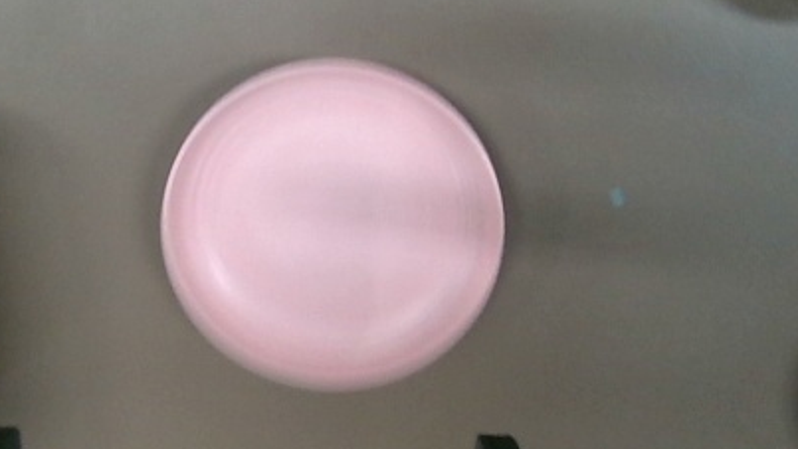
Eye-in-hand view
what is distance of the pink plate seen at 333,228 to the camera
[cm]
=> 46.9
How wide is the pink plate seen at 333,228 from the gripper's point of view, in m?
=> 0.201
